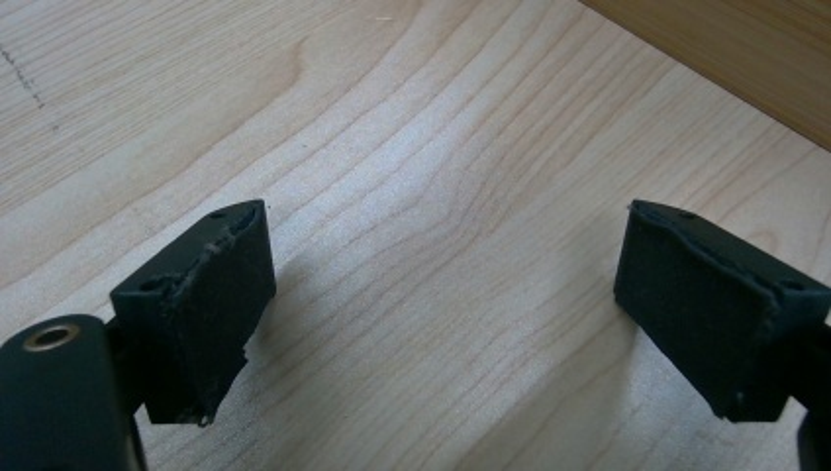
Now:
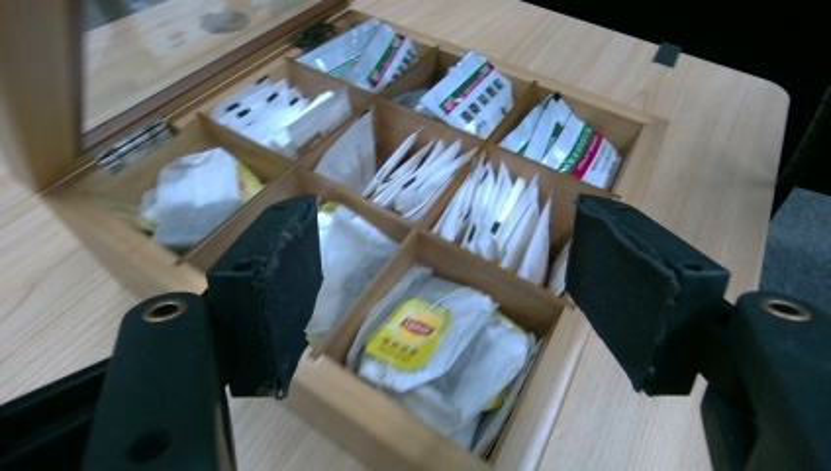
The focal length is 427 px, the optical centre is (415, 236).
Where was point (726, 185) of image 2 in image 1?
out of view
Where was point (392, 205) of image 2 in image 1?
out of view
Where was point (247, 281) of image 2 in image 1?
on the gripper
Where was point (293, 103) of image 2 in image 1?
out of view
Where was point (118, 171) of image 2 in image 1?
out of view
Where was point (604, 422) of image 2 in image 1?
out of view
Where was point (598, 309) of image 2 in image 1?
on the gripper
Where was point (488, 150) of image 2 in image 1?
out of view
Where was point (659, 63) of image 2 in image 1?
out of view
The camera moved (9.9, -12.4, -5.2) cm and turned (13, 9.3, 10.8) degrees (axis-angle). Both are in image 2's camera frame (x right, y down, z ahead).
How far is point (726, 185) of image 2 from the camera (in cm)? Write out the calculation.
Same point in image 1: out of view, so can't triangulate
Depth ≈ 32.1 cm
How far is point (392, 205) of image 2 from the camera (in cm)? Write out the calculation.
Same point in image 1: out of view, so can't triangulate
Depth ≈ 21.2 cm
